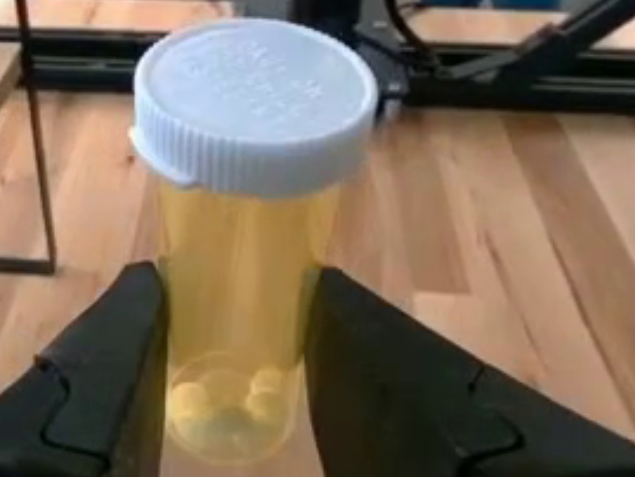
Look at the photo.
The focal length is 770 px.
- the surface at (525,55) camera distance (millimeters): 579
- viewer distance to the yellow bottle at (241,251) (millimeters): 86
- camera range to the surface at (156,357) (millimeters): 83
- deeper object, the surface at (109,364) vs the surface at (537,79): surface at (537,79)
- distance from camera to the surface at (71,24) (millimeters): 660
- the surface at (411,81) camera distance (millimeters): 592
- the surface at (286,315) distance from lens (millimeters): 96
